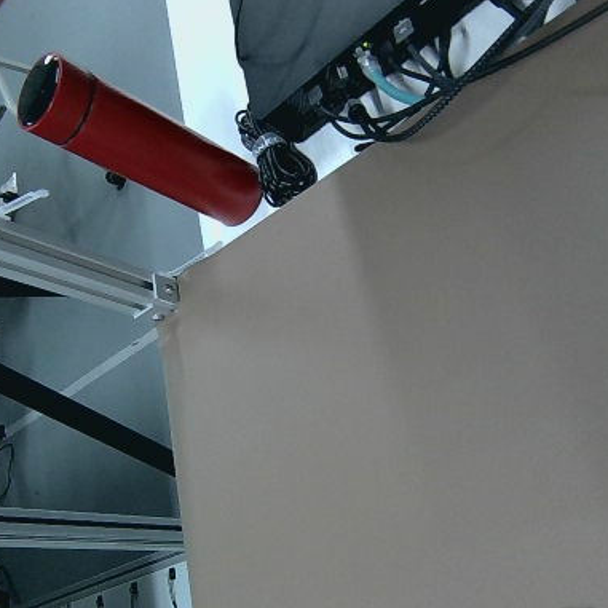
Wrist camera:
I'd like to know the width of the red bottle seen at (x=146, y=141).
6 centimetres.

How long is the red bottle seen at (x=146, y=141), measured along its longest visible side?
23 centimetres.

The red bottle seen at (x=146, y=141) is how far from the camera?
62 centimetres.

